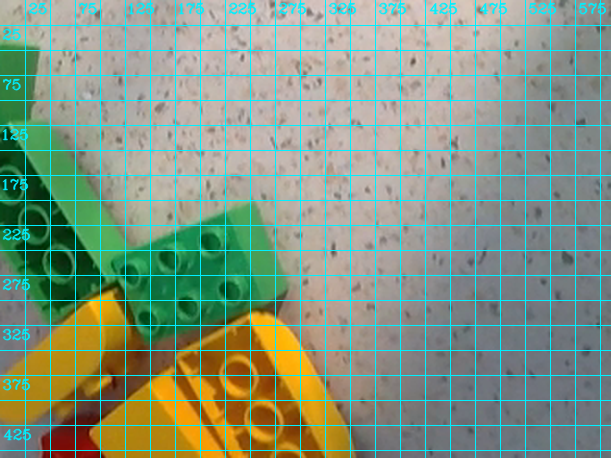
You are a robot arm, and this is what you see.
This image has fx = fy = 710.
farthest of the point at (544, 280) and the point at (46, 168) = The point at (46, 168).
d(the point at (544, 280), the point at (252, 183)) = 9.8 centimeters.
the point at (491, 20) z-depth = 20.0 centimeters.
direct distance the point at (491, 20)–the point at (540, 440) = 12.9 centimeters.
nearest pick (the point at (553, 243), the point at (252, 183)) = The point at (553, 243).
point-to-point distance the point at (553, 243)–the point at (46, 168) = 16.6 centimeters.
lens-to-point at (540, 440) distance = 21.8 centimeters.
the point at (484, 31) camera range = 20.2 centimeters.
